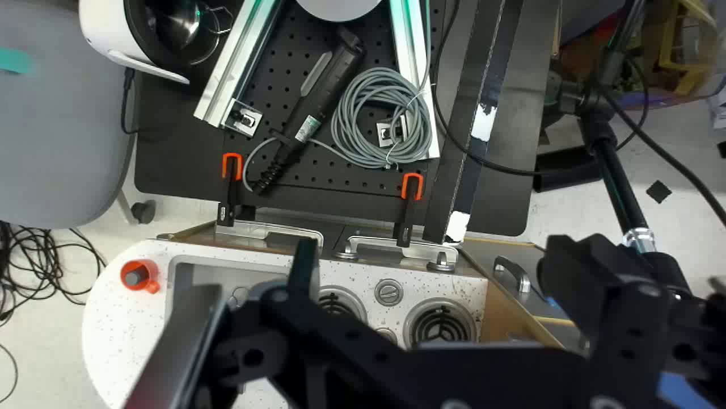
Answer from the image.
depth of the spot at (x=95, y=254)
1.381 meters
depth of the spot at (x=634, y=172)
1.310 meters
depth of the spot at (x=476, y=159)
0.600 meters
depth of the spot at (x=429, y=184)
0.612 meters
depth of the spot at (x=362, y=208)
0.616 meters
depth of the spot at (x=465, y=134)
0.593 meters
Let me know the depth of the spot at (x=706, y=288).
1.323 meters
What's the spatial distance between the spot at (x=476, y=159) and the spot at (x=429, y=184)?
0.076 meters
